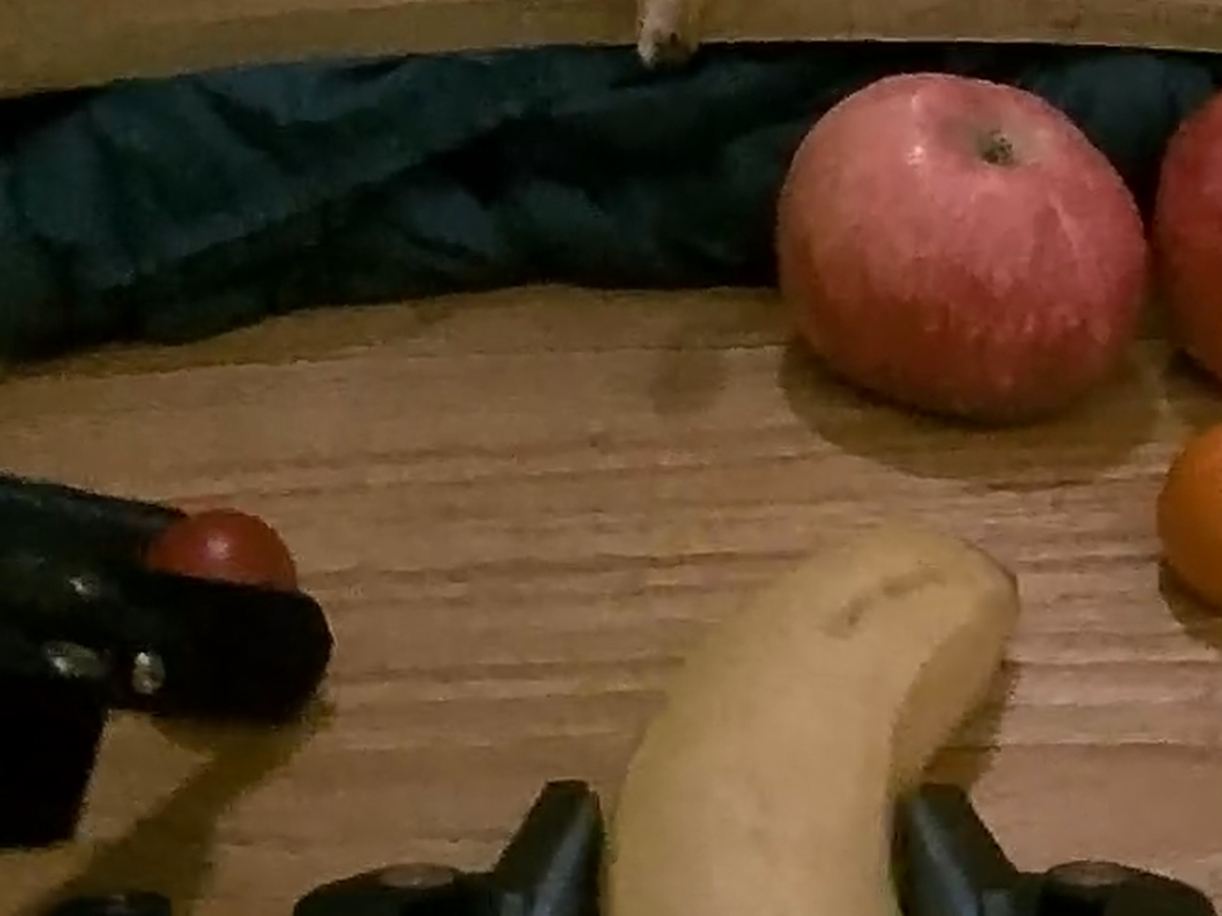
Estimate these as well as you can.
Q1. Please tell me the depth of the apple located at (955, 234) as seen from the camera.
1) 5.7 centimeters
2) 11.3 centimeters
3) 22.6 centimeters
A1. 3

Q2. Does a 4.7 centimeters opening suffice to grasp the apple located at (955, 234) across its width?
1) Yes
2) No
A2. 2

